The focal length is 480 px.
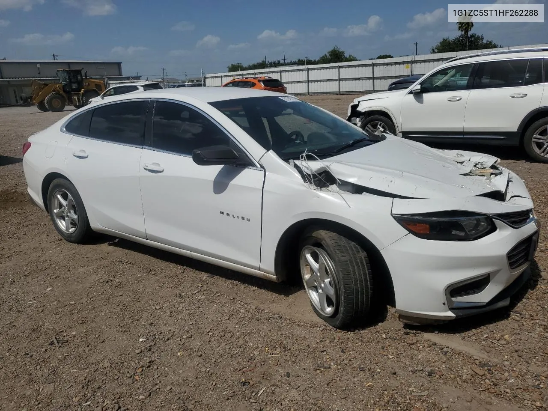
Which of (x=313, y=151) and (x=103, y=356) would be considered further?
(x=313, y=151)

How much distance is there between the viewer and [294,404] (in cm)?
256

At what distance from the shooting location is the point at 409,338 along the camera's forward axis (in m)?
3.08

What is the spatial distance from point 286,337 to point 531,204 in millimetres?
1926

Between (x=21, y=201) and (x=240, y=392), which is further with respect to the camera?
(x=21, y=201)

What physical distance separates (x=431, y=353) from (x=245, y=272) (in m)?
1.45

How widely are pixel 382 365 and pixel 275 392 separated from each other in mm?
662

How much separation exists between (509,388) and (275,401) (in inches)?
49.6

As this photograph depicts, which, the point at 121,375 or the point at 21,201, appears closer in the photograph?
the point at 121,375

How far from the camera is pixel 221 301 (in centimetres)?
375

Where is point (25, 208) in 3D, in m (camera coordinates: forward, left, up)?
(6.70, 3.51, -0.05)

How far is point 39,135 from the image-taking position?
5.30 metres

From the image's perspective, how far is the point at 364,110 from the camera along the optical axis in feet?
30.5

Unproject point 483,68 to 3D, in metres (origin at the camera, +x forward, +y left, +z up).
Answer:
(8.12, -3.59, 2.35)

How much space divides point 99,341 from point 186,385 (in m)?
0.88

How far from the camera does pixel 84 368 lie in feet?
9.81

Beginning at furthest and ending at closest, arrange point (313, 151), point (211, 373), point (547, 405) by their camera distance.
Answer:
point (313, 151) → point (211, 373) → point (547, 405)

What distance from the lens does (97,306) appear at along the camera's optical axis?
380 centimetres

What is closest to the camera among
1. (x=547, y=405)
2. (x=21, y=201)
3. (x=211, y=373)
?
(x=547, y=405)

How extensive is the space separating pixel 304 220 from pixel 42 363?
1935 millimetres

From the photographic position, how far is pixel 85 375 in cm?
292

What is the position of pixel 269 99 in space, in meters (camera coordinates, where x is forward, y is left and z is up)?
(4.31, 0.04, 0.96)

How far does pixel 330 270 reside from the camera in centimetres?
310
